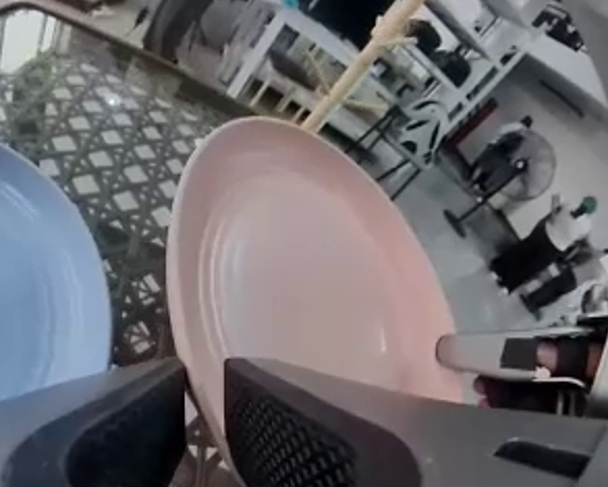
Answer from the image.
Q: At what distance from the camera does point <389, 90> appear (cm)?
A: 262 centimetres
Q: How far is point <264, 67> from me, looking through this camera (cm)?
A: 182 centimetres
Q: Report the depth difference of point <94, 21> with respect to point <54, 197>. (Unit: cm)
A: 129 centimetres
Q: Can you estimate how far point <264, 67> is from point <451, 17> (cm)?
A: 159 centimetres
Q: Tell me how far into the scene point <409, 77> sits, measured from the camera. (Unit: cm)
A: 256 centimetres
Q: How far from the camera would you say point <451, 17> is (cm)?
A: 213 centimetres
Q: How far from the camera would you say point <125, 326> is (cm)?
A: 20 centimetres
